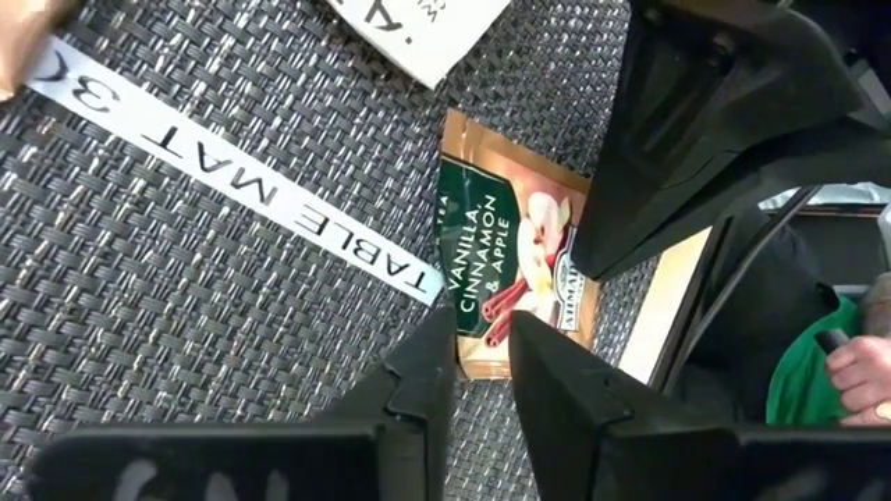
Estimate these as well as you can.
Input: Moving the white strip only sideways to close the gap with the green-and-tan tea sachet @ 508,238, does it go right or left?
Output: right
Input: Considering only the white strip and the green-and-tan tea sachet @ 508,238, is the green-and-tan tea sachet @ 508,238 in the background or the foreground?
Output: the background
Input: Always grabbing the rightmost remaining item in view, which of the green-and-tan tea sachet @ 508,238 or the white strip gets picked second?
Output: the white strip
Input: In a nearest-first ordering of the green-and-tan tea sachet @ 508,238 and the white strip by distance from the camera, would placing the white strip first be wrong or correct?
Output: correct
